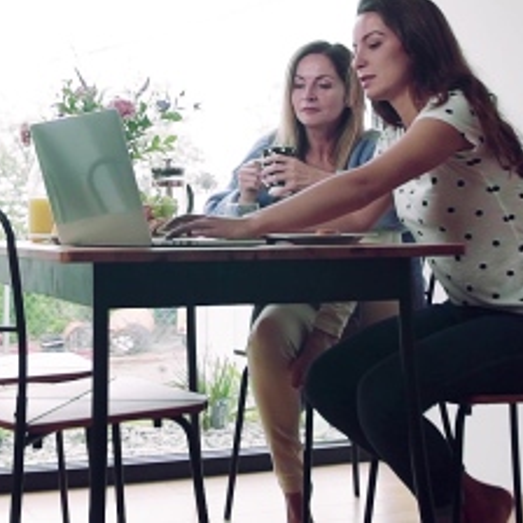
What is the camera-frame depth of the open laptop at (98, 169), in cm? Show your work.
Edges: (73, 115), (110, 246)
Physical size across the line of sight ≈ 22.9 cm
Apparent size = √((110 − 73)² + (246 − 115)²) = 136 px
Focal length ≈ 1020 px
Distance = focal length × physical size ÷ apparent size = 1020 × 22.9 ÷ 136 = 171.8 cm
